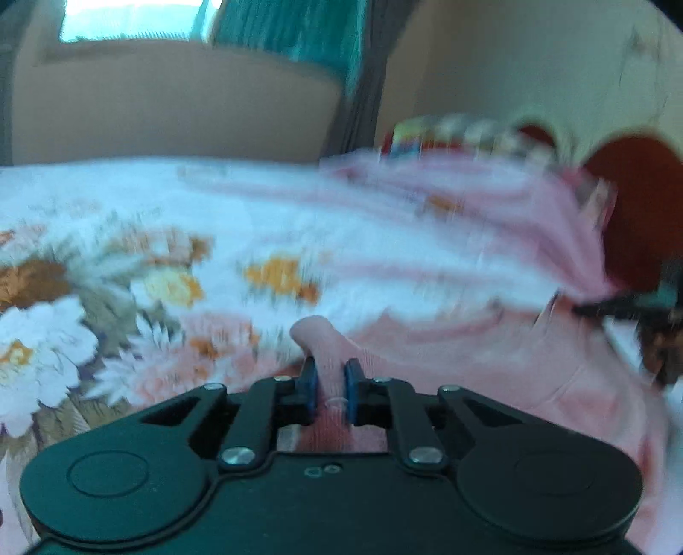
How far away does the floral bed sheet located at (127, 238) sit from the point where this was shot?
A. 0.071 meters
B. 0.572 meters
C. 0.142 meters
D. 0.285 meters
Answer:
D
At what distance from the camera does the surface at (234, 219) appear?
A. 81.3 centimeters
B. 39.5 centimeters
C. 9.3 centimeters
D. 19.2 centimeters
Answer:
B
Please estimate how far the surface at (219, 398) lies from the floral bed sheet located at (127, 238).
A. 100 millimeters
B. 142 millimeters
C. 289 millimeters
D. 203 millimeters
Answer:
C
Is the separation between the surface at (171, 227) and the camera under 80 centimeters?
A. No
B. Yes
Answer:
B
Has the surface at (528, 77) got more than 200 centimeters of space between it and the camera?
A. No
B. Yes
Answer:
A
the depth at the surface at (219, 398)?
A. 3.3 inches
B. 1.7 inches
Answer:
A
